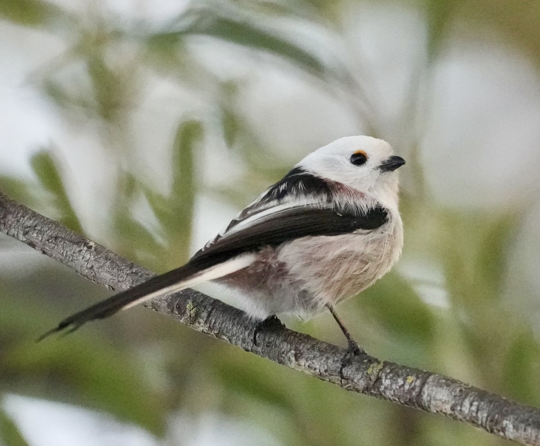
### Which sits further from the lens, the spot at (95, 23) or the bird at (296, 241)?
spot at (95, 23)

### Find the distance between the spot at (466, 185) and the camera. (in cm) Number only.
31.9

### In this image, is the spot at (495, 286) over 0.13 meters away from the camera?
yes

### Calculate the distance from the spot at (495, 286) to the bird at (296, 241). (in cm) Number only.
6.7

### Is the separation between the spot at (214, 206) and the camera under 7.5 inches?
no

